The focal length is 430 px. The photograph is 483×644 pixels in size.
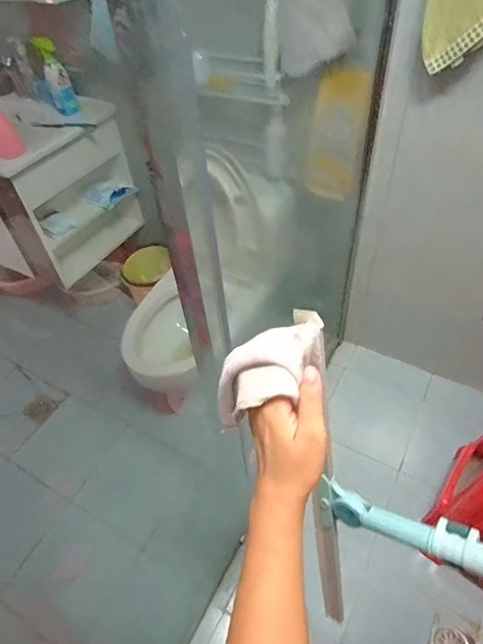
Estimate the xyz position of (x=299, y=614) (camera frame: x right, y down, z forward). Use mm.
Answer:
(44, 221, 327)

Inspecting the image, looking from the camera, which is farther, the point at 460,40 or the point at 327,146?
the point at 327,146

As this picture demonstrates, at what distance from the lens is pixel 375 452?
1.66 m

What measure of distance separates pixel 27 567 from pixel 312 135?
5.361 feet

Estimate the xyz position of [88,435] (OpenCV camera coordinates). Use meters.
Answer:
(-0.594, 0.442, 1.678)

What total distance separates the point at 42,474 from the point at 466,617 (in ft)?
4.62

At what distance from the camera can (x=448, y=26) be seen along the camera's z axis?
2.769 ft

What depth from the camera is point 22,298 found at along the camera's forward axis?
2.04m

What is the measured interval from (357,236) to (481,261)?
1.264 ft

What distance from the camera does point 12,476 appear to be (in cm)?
155.6

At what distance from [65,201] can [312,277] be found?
37.98 inches

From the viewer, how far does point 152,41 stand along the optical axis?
3.985 ft

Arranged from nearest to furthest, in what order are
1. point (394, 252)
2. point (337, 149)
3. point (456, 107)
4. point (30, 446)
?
point (456, 107) < point (337, 149) < point (394, 252) < point (30, 446)

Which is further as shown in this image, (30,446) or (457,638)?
(30,446)

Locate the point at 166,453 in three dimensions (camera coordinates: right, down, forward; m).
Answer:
(-0.271, 0.472, 1.553)

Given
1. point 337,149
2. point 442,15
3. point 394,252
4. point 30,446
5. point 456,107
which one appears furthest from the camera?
point 30,446

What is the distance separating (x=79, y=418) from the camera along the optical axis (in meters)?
1.71

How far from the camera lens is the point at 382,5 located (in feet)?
3.02

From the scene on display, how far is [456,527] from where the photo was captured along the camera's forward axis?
432mm

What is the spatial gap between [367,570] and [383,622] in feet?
0.40

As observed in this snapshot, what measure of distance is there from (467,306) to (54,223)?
1501 mm

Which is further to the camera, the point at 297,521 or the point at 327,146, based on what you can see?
the point at 327,146

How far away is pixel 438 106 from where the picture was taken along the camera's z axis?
104.6 centimetres
